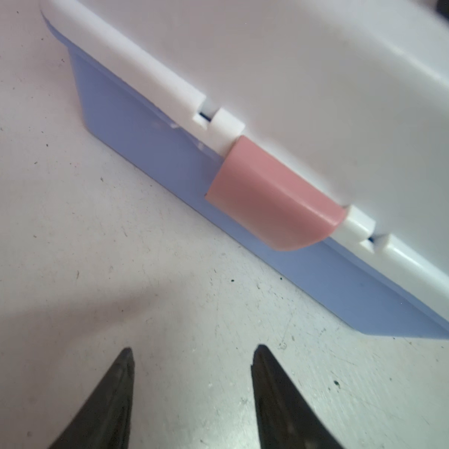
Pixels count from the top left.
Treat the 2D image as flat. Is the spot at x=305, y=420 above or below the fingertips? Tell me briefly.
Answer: The spot at x=305, y=420 appears below the fingertips in the 2D image.
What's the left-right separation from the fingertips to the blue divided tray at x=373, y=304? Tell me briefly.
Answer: Roughly 97 mm right.
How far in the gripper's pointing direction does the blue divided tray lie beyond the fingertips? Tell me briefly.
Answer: Still 37 mm.
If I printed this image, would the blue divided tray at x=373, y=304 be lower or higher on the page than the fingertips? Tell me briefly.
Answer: The blue divided tray at x=373, y=304 is higher in the image.
